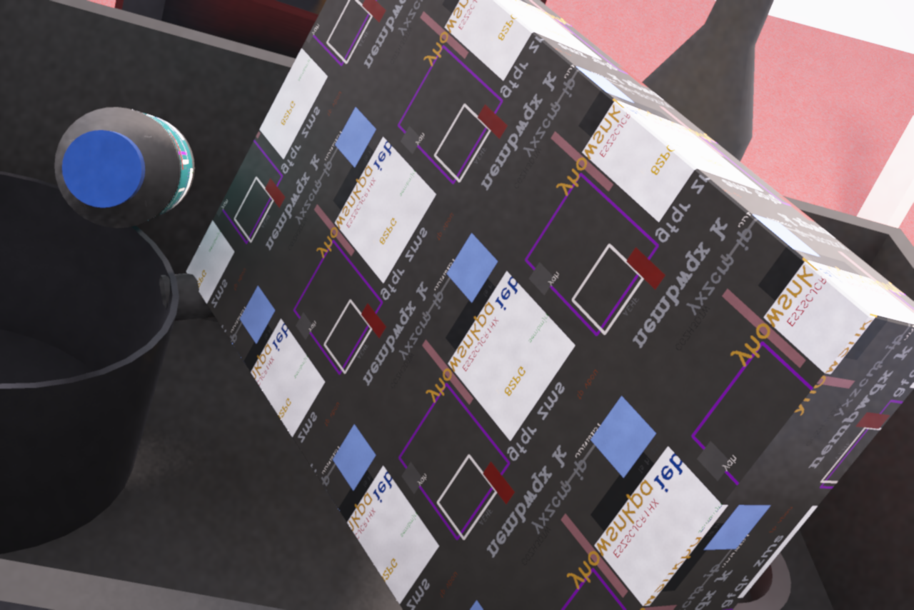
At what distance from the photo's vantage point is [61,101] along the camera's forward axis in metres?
0.640

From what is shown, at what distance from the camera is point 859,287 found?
359mm

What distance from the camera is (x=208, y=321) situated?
0.719m

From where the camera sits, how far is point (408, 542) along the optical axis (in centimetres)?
45.3

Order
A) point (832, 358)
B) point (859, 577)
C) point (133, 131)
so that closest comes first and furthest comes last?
1. point (832, 358)
2. point (133, 131)
3. point (859, 577)

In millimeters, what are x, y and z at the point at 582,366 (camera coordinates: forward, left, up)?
(405, -42, -20)

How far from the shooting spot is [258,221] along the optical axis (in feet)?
1.792

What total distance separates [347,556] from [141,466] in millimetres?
111

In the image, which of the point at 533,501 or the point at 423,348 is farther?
the point at 423,348

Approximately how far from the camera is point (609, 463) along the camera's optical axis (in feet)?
1.287

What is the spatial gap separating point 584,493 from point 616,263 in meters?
0.076

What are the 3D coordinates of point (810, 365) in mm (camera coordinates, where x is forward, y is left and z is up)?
(346, -100, -17)

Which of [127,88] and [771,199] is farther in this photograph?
[127,88]

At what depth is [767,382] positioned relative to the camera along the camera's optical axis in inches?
13.99

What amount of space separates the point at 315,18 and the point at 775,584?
1122 mm

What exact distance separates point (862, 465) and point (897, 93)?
4989mm

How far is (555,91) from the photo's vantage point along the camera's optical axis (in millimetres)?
428
